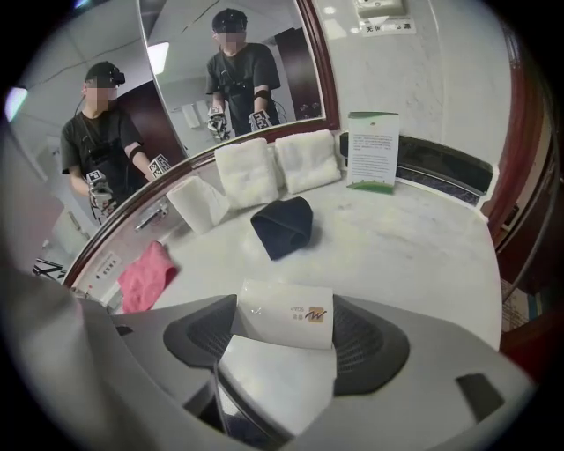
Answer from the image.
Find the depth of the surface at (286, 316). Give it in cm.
The surface at (286, 316) sits about 8.3 cm away.
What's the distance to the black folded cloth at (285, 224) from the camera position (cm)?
I'd estimate 16.4 cm.
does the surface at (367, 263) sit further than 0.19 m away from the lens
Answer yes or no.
no
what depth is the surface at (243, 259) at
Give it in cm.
Approximately 18.3 cm.
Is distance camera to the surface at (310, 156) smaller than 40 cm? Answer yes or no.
yes
